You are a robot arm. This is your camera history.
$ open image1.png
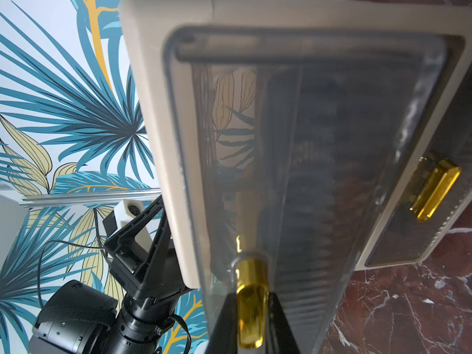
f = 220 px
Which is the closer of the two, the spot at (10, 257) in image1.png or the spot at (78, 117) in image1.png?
spot at (78, 117) in image1.png
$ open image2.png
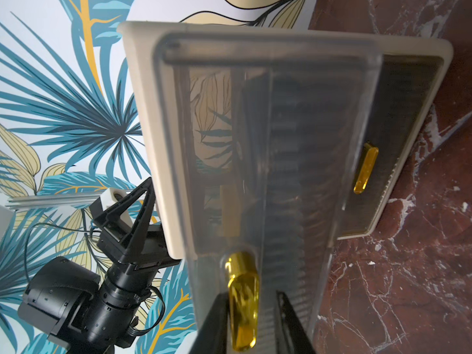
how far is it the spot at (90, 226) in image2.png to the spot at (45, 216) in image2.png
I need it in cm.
16.9
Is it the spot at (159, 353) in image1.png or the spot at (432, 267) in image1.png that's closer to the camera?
spot at (432, 267) in image1.png
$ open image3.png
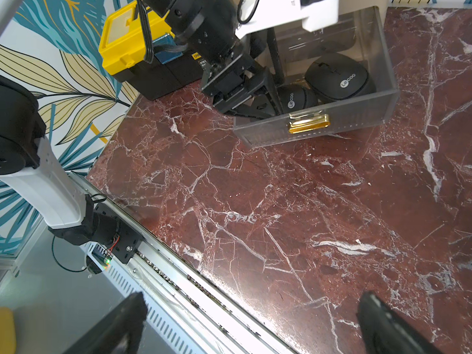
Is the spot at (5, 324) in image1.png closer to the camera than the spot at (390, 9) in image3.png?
nope
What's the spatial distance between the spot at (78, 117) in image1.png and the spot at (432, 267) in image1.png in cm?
73.5
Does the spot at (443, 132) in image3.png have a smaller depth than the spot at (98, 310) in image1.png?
nope
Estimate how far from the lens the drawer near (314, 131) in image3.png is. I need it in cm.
27.8
